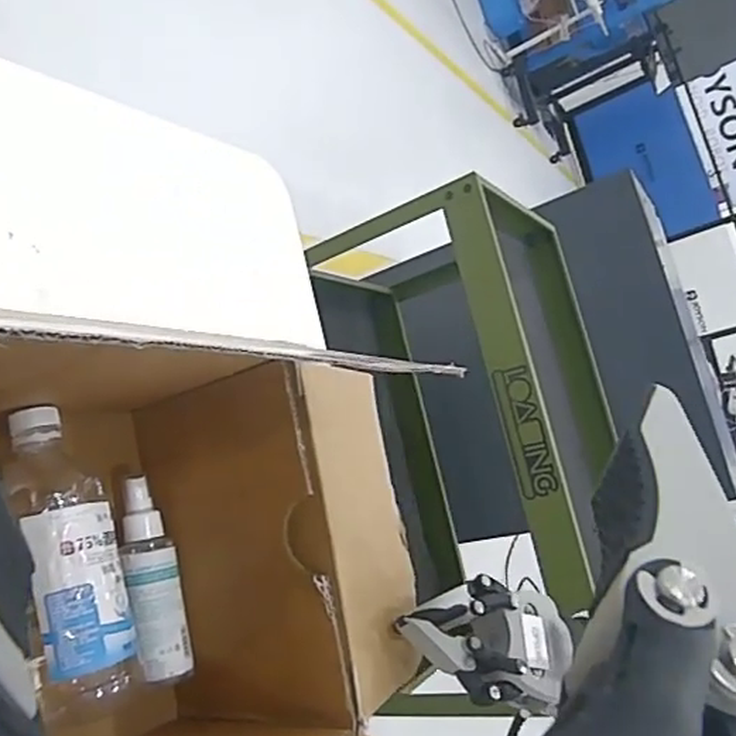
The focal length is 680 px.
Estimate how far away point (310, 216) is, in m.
2.111
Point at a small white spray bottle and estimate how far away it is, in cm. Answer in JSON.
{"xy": [156, 578], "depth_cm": 44.5}
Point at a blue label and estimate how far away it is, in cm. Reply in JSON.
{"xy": [72, 567], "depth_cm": 37.6}
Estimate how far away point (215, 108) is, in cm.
185.3
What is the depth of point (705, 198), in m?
4.935
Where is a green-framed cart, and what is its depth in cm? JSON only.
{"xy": [496, 341], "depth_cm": 82.5}
